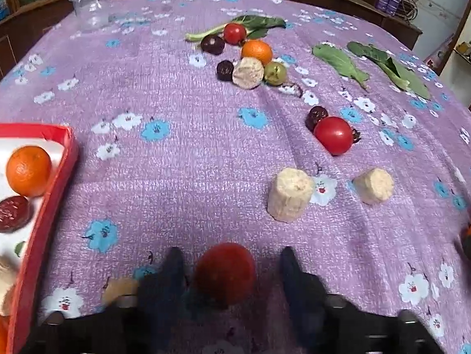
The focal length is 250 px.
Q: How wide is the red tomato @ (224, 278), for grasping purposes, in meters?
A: 0.030 m
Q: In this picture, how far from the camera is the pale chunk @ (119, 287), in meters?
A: 0.107 m
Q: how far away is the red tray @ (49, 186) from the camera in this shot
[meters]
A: 0.122 m
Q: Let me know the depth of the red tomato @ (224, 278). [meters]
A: 0.112 m
